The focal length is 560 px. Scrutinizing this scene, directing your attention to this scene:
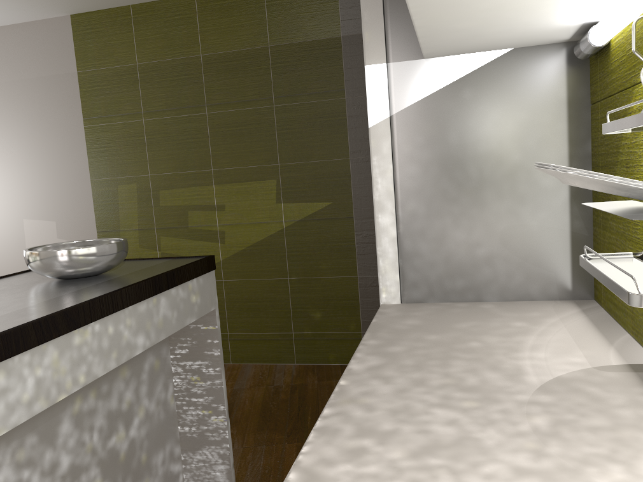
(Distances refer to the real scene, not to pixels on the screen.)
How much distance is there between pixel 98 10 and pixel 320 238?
2.40m

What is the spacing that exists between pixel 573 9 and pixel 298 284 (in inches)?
133

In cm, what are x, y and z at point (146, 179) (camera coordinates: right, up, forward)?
(-134, 47, 434)

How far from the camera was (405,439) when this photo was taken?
656 millimetres

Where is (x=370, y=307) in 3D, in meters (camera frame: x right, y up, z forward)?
(0.35, -0.48, 4.06)

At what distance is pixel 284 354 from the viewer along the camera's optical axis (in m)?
4.26

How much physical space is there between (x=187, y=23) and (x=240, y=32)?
1.36 feet

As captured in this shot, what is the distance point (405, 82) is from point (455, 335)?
569 mm

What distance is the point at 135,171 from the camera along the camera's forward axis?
4.35m

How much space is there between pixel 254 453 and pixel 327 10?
2.86 m

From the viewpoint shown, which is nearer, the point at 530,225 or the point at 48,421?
the point at 530,225

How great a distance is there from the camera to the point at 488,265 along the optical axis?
126 centimetres

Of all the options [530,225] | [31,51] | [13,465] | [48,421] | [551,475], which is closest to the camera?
[551,475]

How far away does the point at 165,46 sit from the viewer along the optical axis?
4.16 m

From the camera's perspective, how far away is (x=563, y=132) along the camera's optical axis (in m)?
1.19

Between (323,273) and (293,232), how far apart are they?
37 cm

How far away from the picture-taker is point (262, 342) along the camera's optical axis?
4.29m

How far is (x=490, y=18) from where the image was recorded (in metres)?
0.93

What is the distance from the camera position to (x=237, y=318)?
170 inches

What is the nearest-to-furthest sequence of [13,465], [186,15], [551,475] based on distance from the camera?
1. [551,475]
2. [13,465]
3. [186,15]

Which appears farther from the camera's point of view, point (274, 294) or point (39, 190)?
point (39, 190)

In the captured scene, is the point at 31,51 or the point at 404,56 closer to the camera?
the point at 404,56

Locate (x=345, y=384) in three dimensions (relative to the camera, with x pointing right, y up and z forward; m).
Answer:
(0.04, -0.21, 0.84)
